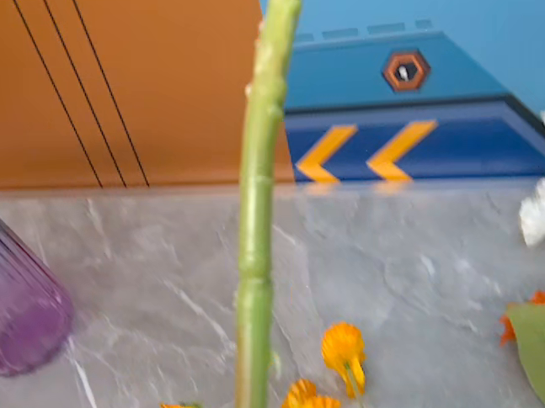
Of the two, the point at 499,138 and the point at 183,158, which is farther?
the point at 183,158

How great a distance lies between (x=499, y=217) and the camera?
56.1 centimetres

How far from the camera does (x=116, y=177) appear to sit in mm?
759

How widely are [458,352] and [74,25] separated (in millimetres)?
501

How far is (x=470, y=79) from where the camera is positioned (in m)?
0.570

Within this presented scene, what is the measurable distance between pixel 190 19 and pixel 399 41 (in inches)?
8.34

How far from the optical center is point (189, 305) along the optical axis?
1.821 ft

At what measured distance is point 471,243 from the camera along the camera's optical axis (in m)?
0.541

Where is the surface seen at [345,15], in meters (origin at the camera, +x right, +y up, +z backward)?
(0.068, 0.168, -0.556)

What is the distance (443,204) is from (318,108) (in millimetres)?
162

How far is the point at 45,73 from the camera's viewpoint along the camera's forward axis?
0.676 meters

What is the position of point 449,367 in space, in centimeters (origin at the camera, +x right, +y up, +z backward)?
(13.9, -12.2, -45.1)

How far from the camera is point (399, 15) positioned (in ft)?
1.790

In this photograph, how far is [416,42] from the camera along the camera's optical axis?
1.829 ft

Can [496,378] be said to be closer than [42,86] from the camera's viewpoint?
Yes

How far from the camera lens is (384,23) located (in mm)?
553

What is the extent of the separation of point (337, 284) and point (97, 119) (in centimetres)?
36.6

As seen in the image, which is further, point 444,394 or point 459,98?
point 459,98

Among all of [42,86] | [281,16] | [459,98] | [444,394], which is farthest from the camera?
[42,86]

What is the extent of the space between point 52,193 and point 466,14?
0.544 m

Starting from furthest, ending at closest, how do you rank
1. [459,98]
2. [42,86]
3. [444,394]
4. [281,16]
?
[42,86], [459,98], [444,394], [281,16]

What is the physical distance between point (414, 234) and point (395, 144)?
11.2 cm

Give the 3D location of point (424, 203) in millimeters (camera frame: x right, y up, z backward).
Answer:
(156, -1, -595)
